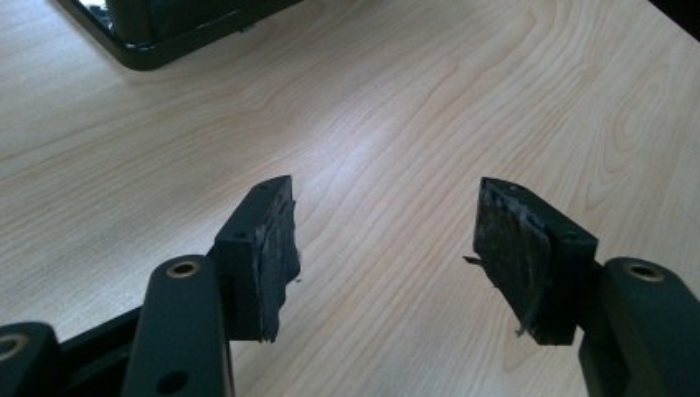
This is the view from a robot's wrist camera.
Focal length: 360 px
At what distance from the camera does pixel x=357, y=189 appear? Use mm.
186 millimeters
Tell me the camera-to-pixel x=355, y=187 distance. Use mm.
187 millimeters
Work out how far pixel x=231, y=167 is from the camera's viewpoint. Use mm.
170 millimeters
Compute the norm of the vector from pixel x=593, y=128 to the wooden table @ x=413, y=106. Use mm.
157 millimeters
